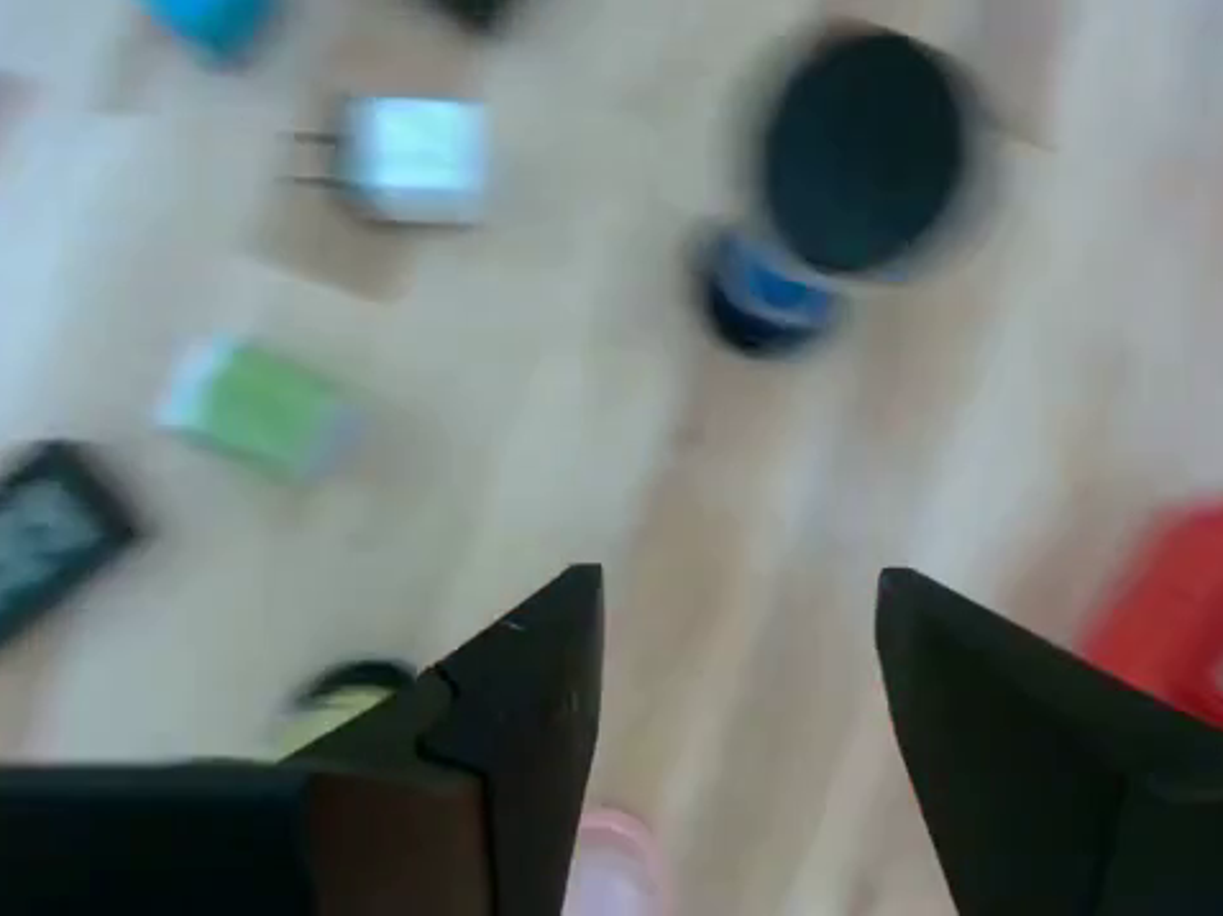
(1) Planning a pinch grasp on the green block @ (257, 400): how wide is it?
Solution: ~3.2 centimetres.
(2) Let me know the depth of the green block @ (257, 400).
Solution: ~23.1 centimetres.
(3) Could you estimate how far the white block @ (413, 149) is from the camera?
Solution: ~21.5 centimetres.
